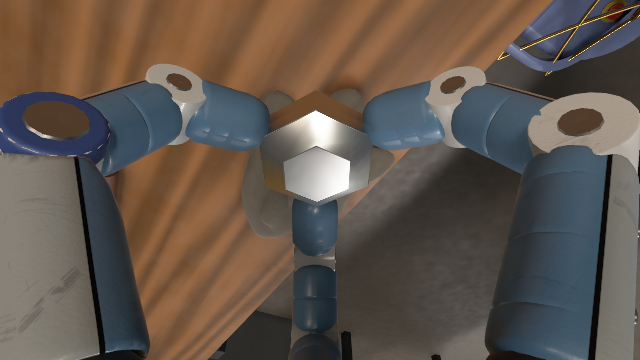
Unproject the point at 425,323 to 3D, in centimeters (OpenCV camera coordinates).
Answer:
(69.5, 94.5, 234.4)

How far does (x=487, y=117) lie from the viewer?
0.272 ft

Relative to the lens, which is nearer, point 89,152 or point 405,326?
point 89,152

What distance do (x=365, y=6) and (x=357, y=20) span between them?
0.036ft

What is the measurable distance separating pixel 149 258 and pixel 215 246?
3.77 inches

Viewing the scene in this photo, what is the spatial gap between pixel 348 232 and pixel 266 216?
1.328 meters

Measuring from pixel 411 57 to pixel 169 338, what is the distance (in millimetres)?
627

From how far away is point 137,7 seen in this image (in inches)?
10.09

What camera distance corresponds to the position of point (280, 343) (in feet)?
7.045

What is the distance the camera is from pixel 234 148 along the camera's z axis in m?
0.110

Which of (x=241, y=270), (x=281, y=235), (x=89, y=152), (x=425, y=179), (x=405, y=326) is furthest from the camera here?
(x=405, y=326)

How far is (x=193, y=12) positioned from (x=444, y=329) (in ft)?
8.540

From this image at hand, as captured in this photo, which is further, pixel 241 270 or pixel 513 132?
pixel 241 270

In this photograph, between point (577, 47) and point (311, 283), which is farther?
point (577, 47)

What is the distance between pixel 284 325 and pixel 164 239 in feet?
6.502

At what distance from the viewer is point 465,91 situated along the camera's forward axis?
0.091 metres

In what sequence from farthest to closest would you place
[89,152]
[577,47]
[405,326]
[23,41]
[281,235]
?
1. [405,326]
2. [577,47]
3. [281,235]
4. [23,41]
5. [89,152]

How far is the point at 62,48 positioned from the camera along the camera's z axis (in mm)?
276

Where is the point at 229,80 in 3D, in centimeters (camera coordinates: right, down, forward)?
(-7.5, -8.3, 29.6)

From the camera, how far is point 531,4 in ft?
0.842

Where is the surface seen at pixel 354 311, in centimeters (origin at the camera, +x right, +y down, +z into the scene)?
(21.5, 82.1, 222.3)

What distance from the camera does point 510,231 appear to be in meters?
0.066

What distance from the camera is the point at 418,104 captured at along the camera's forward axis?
3.87 inches
